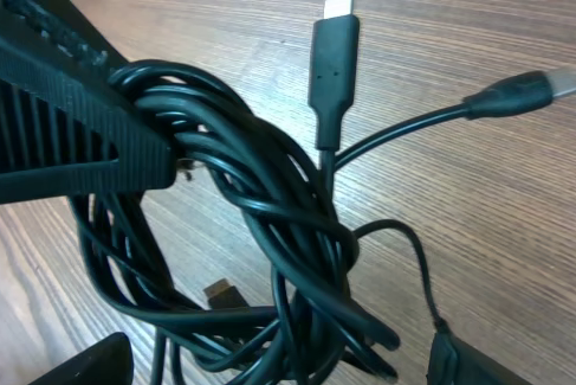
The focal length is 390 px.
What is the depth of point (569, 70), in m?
0.236
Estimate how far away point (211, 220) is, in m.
0.325
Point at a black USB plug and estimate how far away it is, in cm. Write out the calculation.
Position in the image: (338, 29)
Endpoints: (309, 73), (355, 76)
Size in the image = sqrt((355 - 309)**2 + (76 - 73)**2) = 46 px
Physical size ~ 1.2 cm
Distance from the camera = focal length * physical size / size in the image = 390 * 1.2 / 46 = 10.2 cm
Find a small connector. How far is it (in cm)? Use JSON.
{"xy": [522, 94], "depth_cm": 9.9}
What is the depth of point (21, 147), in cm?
10.3
